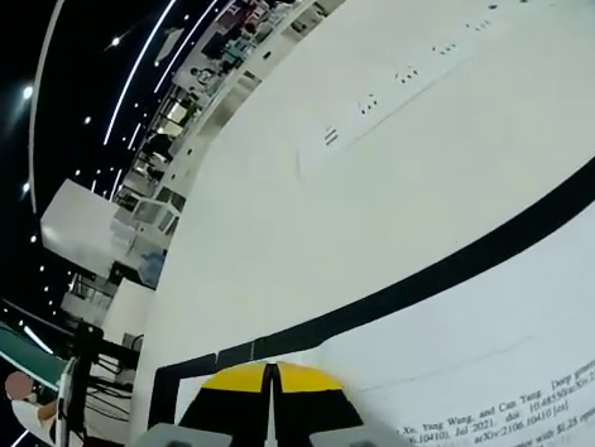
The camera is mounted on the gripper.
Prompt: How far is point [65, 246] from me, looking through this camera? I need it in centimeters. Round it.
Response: 308 centimeters or so.

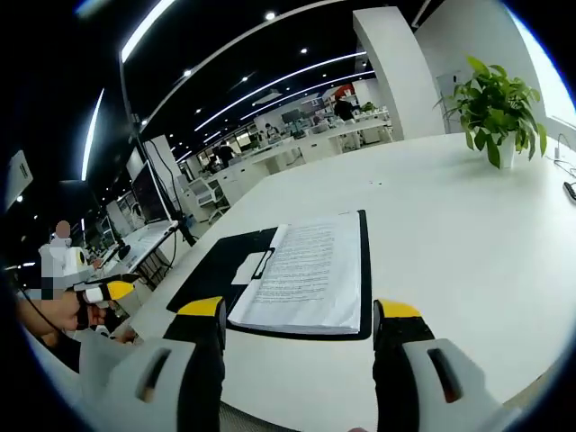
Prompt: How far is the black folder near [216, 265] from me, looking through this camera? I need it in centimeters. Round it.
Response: 48 centimeters or so.

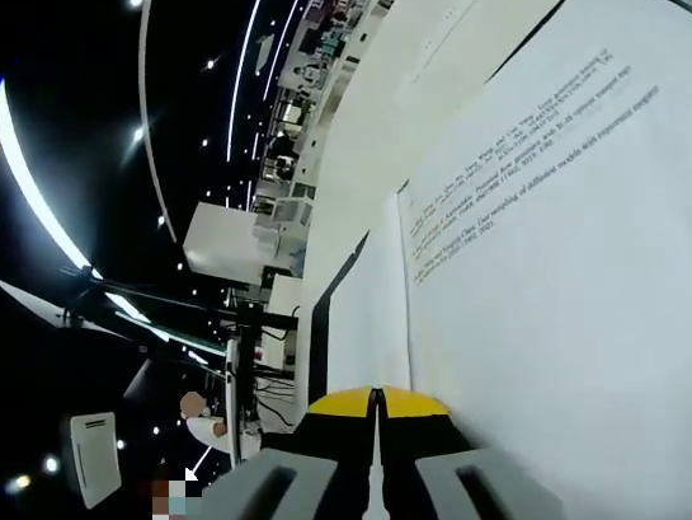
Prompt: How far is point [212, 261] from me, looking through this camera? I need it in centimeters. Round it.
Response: 422 centimeters or so.

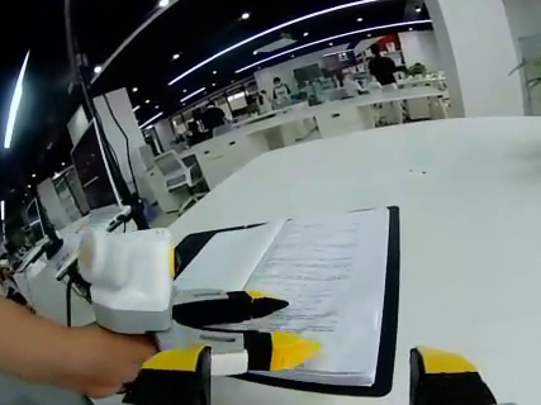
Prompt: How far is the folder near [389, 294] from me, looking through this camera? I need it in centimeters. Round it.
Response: 25 centimeters or so.

